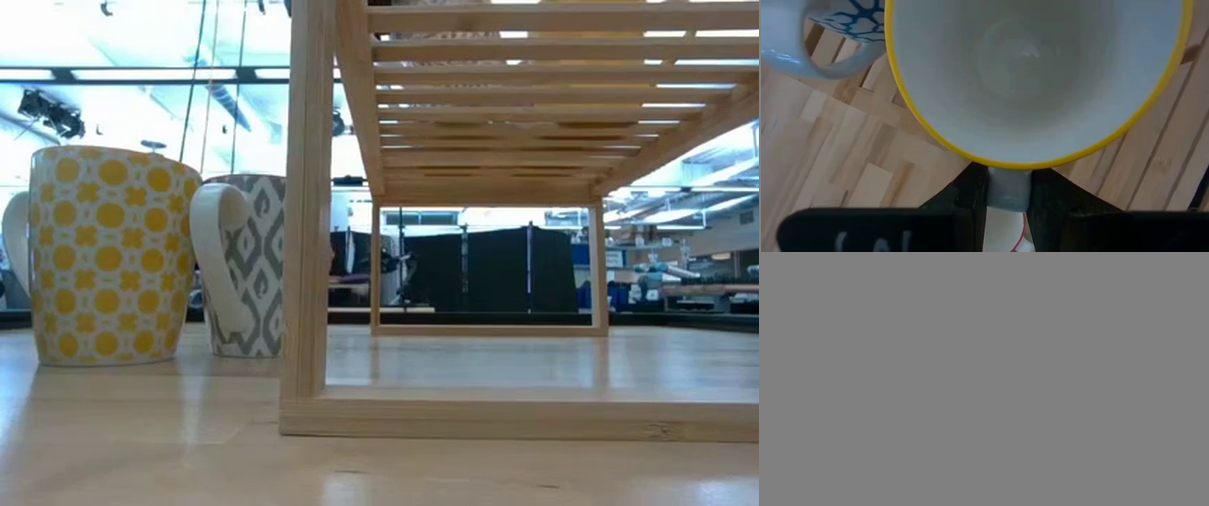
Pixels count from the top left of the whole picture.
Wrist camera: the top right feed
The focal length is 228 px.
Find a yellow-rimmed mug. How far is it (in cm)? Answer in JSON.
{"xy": [1038, 78], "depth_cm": 11.1}
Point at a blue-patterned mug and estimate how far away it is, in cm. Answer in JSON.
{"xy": [846, 28], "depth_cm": 11.0}
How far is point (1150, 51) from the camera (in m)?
0.068
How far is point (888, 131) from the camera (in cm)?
32.9
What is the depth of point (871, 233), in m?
0.035
